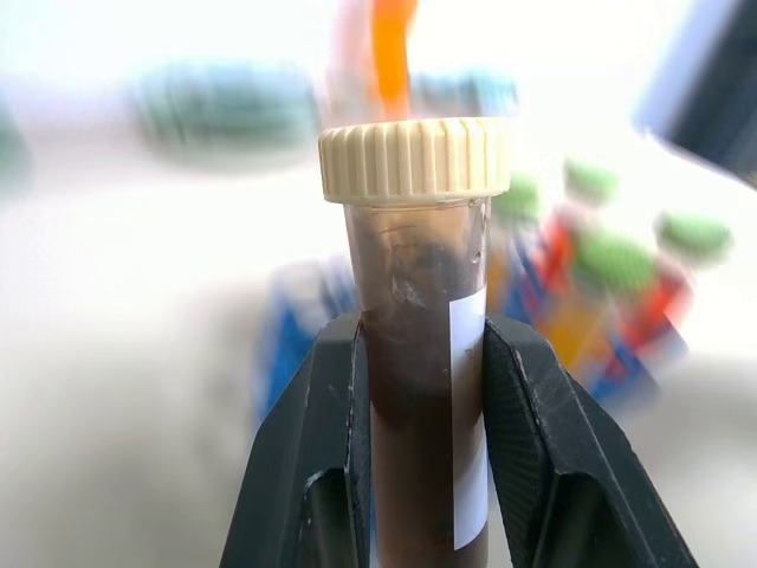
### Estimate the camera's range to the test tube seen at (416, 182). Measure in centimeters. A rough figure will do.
Approximately 7cm.

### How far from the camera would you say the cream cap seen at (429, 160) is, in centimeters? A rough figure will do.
Approximately 7cm.

